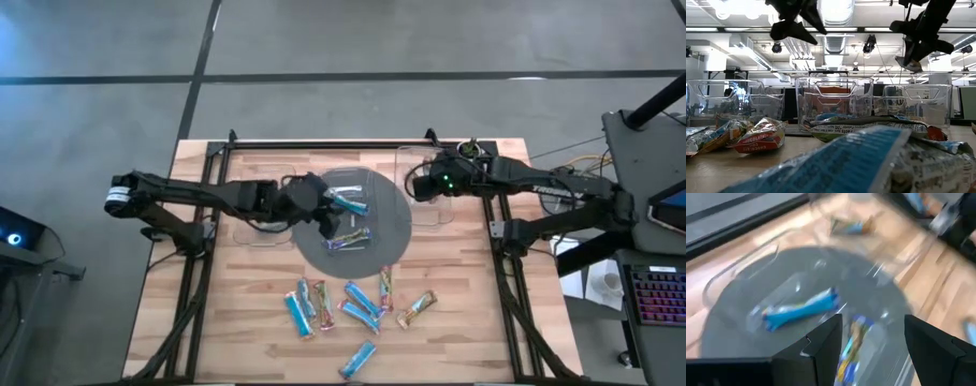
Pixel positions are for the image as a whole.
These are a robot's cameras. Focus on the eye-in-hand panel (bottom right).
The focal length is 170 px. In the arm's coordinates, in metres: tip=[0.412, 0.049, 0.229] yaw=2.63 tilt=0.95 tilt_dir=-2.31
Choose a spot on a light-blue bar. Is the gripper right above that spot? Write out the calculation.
Light-blue bar: pixel (800, 309)
Going straight down, the gripper lands at: (825, 370)
Error right in the image ≈ -0.054 m
Error up in the image ≈ 0.089 m
Image right, in the arm's axes = (cos(yaw), sin(yaw)) = (cos(2.63), sin(2.63)) = (-0.872, 0.490)
Image up, in the arm's axes = (-sin(yaw), cos(yaw)) = (-0.490, -0.872)
Move = error right * image right + error up * image up = -0.054 * (-0.872, 0.490) + 0.089 * (-0.490, -0.872) = (0.003, -0.104) m
New position = tip + move = (0.412, 0.049) + (0.003, -0.104) = (0.415, -0.055) m
Length of the move = sqrt(0.003^2 + (-0.104)^2) = 0.104 m
Lined up (within 0.02 m)? 0.104 >= 0.02, so no
